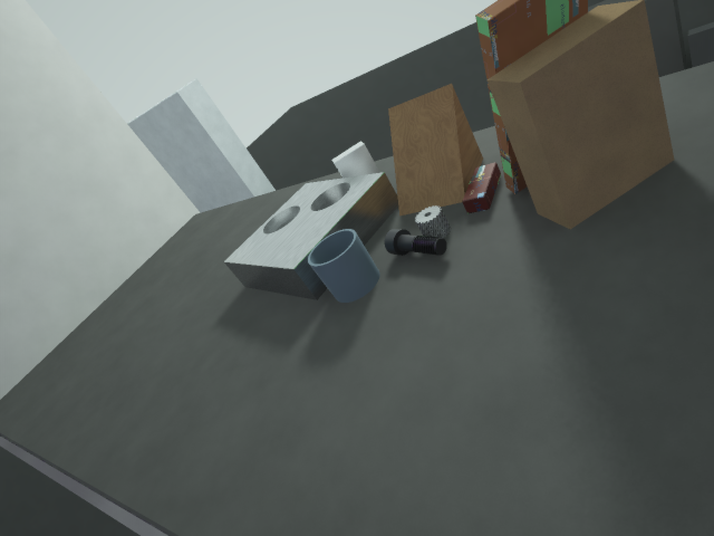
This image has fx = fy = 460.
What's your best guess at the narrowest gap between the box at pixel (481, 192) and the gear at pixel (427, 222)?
Roughly 2.1 cm.
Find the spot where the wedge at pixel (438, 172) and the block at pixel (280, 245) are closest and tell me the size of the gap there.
Roughly 0.9 cm.
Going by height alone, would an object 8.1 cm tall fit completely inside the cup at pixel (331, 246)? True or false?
False.
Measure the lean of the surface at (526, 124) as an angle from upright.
Roughly 0°.
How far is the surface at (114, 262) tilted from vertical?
Roughly 0°.
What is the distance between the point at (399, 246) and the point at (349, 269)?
Roughly 5.6 cm.
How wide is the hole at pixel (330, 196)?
Roughly 5.4 cm.
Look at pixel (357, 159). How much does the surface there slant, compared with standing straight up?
Roughly 0°.
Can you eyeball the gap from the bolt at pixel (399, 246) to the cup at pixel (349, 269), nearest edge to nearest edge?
Roughly 1.7 cm.
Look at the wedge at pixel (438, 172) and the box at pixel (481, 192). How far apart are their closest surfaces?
Roughly 0.8 cm.
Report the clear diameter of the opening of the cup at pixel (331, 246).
Roughly 4.7 cm.
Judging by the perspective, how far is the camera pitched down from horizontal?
Roughly 29°.
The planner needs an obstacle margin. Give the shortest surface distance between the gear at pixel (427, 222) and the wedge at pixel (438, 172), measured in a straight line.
Roughly 3.4 cm.
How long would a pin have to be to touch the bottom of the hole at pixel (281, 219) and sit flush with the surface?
Roughly 1.5 cm.
